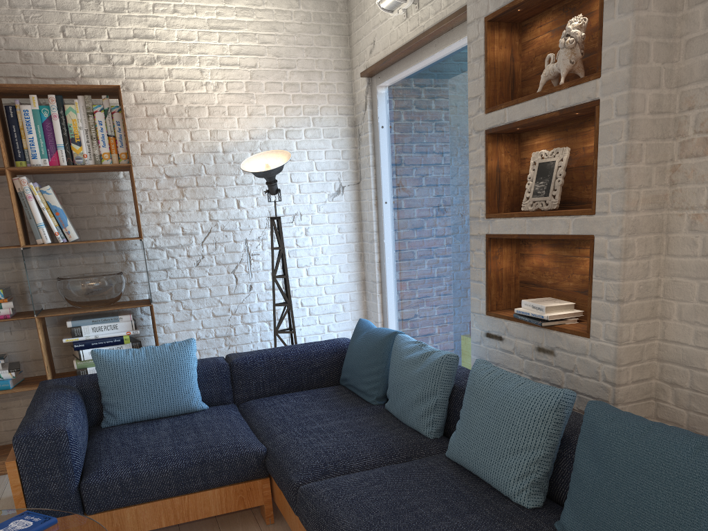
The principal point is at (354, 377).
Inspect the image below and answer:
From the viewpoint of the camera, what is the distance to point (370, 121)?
4164 millimetres

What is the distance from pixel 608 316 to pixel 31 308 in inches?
136

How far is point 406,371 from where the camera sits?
2.81 metres

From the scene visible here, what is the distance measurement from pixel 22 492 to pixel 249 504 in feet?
3.06

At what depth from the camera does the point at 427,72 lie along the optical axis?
3517 mm

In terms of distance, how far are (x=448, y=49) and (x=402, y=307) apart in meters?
1.68

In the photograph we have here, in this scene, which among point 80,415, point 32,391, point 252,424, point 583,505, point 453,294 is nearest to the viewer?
point 583,505

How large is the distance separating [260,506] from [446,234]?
1911mm

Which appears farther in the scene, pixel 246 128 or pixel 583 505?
pixel 246 128

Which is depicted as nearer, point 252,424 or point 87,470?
point 87,470

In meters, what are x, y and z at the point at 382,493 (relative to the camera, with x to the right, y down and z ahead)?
(0.10, 0.41, 2.14)

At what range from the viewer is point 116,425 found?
10.1 feet

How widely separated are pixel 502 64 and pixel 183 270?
2.48m

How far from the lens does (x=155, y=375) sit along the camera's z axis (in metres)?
3.11

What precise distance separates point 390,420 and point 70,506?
1.44 m

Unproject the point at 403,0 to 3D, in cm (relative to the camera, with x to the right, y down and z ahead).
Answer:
(27, -205, 327)

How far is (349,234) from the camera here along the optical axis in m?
4.53

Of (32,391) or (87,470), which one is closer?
(87,470)

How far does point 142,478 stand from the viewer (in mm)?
2572

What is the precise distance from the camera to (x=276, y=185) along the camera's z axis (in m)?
3.89

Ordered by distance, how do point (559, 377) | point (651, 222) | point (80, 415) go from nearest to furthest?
point (651, 222) → point (559, 377) → point (80, 415)

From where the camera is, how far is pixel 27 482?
2.40m

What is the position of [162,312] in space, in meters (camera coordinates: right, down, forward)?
(-1.33, -0.45, 4.17)
